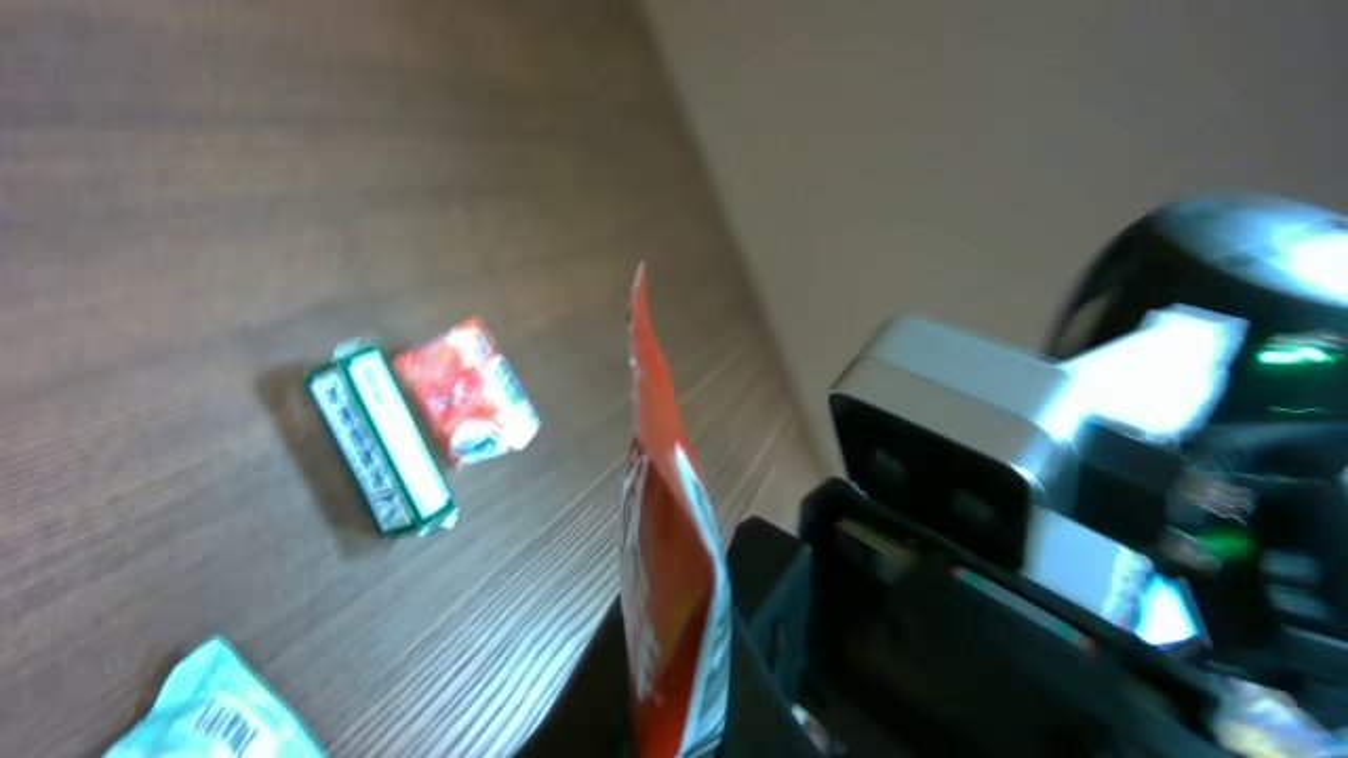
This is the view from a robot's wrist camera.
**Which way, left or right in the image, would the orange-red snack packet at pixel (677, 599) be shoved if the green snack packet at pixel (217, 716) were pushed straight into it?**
right

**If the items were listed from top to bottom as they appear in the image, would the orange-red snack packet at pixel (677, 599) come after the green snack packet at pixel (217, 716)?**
no

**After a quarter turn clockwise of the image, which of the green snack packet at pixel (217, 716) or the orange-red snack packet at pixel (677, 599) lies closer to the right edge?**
the orange-red snack packet

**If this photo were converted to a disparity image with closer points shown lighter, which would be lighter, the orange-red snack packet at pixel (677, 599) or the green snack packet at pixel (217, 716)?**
the orange-red snack packet

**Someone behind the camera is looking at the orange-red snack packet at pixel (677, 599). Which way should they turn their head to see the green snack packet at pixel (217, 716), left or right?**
left

